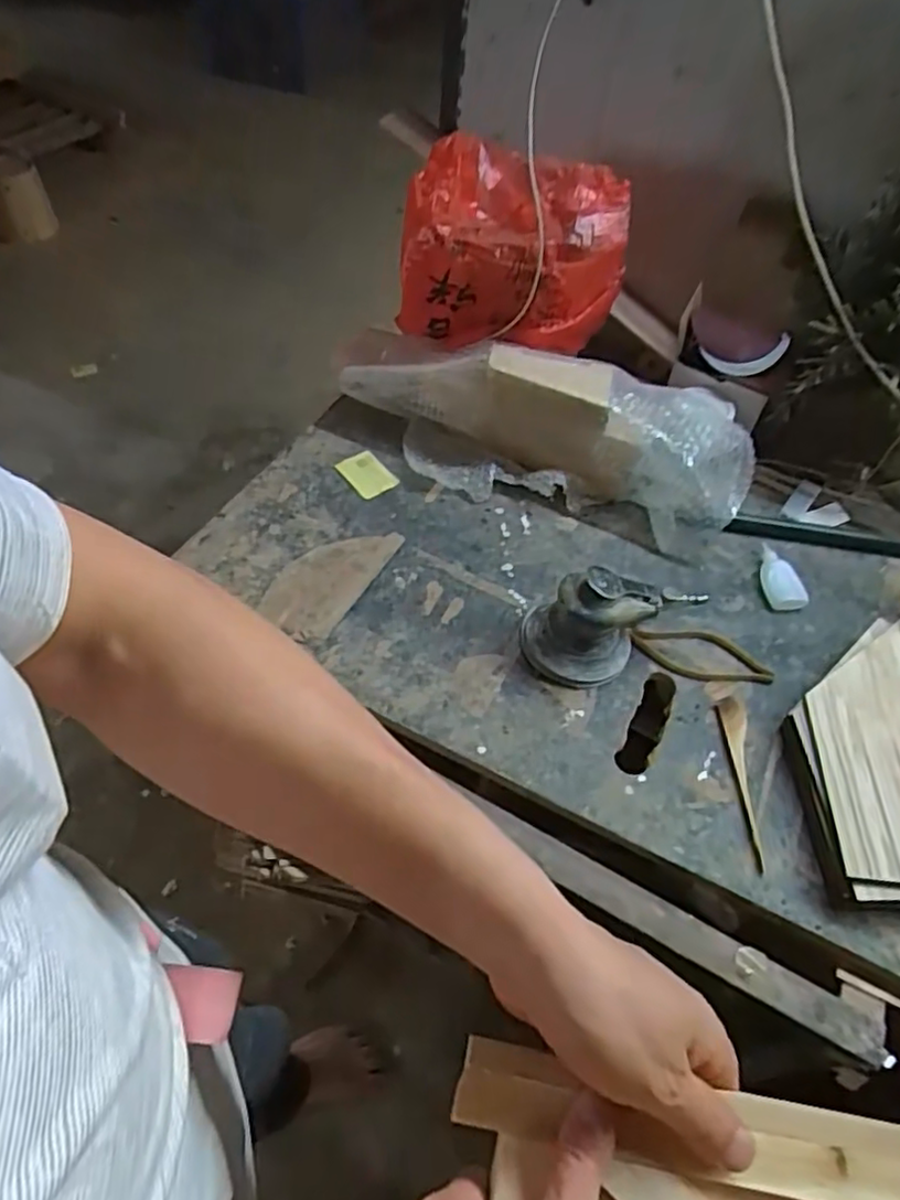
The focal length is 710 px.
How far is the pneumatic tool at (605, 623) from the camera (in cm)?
73.2
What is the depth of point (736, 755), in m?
0.682
